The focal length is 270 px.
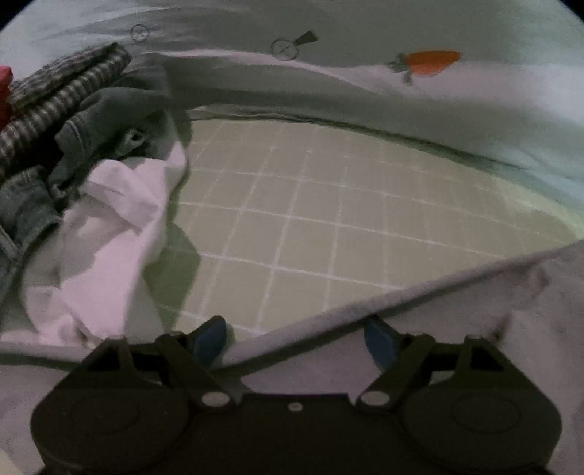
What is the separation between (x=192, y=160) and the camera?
243mm

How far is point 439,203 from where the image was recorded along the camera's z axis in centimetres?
21.1

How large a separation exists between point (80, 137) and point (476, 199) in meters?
0.34

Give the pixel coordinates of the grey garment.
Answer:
(456, 314)

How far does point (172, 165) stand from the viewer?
0.20 m

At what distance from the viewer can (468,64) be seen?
173 mm

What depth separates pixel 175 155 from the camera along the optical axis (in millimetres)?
209

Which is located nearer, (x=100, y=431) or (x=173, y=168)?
(x=100, y=431)

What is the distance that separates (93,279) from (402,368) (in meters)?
0.18

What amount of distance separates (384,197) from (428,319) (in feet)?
0.37

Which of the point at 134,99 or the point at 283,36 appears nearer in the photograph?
the point at 134,99

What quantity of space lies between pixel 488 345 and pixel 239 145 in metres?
0.26

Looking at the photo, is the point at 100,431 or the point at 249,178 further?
the point at 249,178

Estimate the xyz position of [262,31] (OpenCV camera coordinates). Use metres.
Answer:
(-0.036, -0.223, 0.203)

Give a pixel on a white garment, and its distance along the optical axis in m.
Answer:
[110,234], 0.163 m

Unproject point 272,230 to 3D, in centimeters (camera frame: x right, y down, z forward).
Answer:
(-1.8, -1.7, 19.4)

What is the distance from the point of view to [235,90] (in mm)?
281

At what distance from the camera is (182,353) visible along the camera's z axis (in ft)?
0.25

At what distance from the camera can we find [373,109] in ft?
0.85
